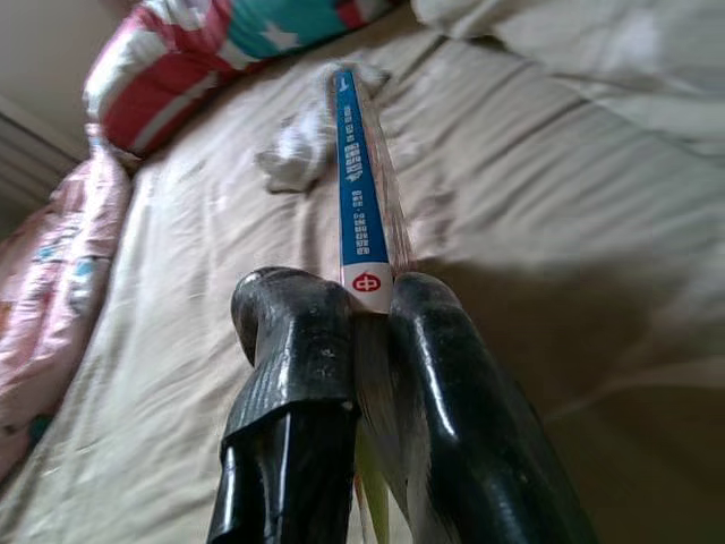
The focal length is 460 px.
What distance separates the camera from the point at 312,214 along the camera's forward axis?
458mm

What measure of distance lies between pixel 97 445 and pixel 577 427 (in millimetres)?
477

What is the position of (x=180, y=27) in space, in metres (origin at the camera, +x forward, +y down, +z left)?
(0.792, -0.427, 0.317)

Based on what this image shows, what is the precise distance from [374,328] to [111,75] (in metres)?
1.01

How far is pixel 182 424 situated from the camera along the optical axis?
15.69 inches

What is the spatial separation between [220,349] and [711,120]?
0.39 metres

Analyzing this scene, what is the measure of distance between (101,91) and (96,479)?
780mm

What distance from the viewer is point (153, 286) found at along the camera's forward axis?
0.62 metres

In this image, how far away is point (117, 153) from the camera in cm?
97.4

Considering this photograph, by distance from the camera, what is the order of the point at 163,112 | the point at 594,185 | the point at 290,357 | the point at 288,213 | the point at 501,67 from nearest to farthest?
the point at 290,357
the point at 594,185
the point at 501,67
the point at 288,213
the point at 163,112

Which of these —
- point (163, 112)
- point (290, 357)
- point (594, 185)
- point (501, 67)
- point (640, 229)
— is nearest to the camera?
point (290, 357)

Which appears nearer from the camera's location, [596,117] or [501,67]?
[596,117]

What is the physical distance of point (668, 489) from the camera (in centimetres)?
16.9

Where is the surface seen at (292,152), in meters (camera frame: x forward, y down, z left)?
(0.491, -0.127, 0.074)

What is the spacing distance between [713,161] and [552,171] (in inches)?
3.36

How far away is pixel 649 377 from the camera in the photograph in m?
0.19

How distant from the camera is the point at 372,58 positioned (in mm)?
548

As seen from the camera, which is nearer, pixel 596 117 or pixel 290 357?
pixel 290 357

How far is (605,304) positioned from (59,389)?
0.64 metres

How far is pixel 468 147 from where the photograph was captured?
36.1cm

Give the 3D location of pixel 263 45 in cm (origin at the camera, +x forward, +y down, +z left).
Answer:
(72.1, -35.8, 15.6)

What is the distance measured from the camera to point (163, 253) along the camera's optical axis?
66.4 cm

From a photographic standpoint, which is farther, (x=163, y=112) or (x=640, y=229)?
(x=163, y=112)
